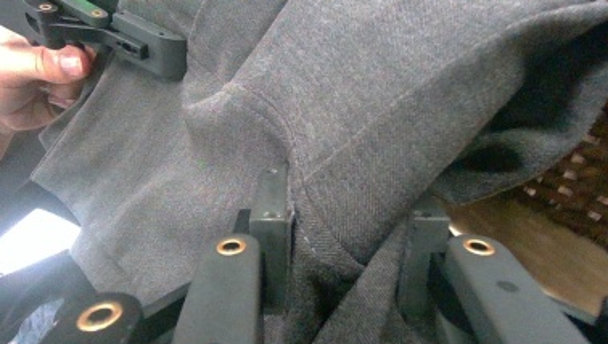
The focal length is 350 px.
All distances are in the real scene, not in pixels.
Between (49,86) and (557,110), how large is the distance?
10.69 inches

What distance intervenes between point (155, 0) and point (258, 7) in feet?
0.231

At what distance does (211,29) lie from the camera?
0.165 metres

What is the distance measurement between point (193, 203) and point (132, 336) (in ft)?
0.327

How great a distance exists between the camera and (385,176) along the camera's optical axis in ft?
0.258

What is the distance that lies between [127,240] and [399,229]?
0.140 metres

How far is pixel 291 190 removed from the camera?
0.289 feet

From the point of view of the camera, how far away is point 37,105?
245 millimetres

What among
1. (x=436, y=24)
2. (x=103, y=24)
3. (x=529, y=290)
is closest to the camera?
(x=529, y=290)

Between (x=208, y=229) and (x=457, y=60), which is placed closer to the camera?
(x=457, y=60)

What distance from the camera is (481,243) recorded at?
2.74 inches

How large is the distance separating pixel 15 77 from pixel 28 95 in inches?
0.88

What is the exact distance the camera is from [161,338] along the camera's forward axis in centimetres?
6.1

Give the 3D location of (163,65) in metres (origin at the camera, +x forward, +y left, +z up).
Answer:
(0.177, 0.072, 0.055)

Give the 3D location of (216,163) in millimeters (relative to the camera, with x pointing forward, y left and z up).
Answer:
(139, 35, 4)

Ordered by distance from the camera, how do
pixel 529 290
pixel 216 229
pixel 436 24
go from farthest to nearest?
pixel 216 229 > pixel 436 24 > pixel 529 290

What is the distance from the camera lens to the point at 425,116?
76 millimetres

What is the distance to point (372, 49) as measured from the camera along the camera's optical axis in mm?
85

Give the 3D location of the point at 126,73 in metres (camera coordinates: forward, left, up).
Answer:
(0.199, 0.102, 0.057)

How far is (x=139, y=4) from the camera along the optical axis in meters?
0.183

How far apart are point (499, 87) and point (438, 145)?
18 millimetres

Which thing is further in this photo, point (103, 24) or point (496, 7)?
point (103, 24)
